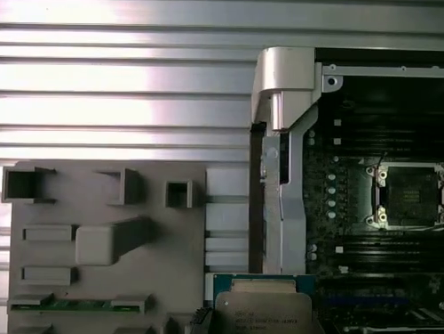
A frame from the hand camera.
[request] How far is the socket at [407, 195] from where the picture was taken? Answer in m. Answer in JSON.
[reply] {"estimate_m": 0.378}
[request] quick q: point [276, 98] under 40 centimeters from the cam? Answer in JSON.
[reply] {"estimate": true}
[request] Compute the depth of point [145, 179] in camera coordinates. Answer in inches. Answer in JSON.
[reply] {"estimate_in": 16.0}
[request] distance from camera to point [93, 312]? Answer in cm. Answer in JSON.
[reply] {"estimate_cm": 39.3}
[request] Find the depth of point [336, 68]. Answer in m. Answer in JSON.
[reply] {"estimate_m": 0.242}
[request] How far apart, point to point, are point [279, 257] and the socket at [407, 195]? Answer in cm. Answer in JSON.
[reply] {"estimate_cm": 22.0}
